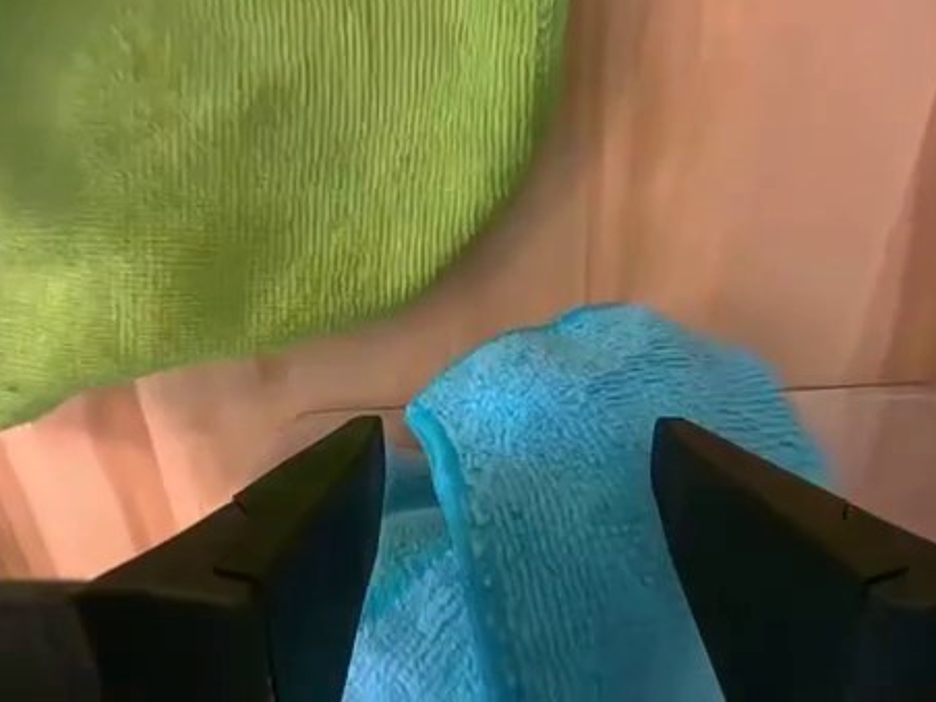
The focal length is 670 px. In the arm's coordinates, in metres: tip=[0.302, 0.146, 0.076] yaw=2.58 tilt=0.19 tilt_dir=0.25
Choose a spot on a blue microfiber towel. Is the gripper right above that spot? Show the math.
Blue microfiber towel: at (529, 605)
Spot straight below the gripper: (536, 365)
Gap right in the image: about 0.002 m
Gap up in the image: about -0.026 m
Image right, in the arm's axes = (cos(yaw), sin(yaw)) = (cos(2.58), sin(2.58)) = (-0.846, 0.533)
Image up, in the arm's axes = (-sin(yaw), cos(yaw)) = (-0.533, -0.846)
Move = gap right * image right + gap up * image up = 0.002 * (-0.846, 0.533) + (-0.026) * (-0.533, -0.846) = (0.012, 0.023) m
Goal = tip + move = (0.302, 0.146) + (0.012, 0.023) = (0.314, 0.169) m
Distance to move = sqrt(0.012^2 + 0.023^2) = 0.026 m
Lined up (within 0.02 m)? 0.026 >= 0.02, so no
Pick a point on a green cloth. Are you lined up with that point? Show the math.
Green cloth: at (160, 156)
Spot straight below the gripper: (536, 365)
Gap right in the image: about -0.090 m
Gap up in the image: about 0.033 m
Image right, in the arm's axes = (cos(yaw), sin(yaw)) = (cos(2.58), sin(2.58)) = (-0.846, 0.533)
Image up, in the arm's axes = (-sin(yaw), cos(yaw)) = (-0.533, -0.846)
Move = gap right * image right + gap up * image up = -0.090 * (-0.846, 0.533) + 0.033 * (-0.533, -0.846) = (0.059, -0.076) m
Goal = tip + move = (0.302, 0.146) + (0.059, -0.076) = (0.361, 0.070) m
Distance to move = sqrt(0.059^2 + (-0.076)^2) = 0.096 m
Lined up (within 0.02 m)? 0.096 >= 0.02, so no
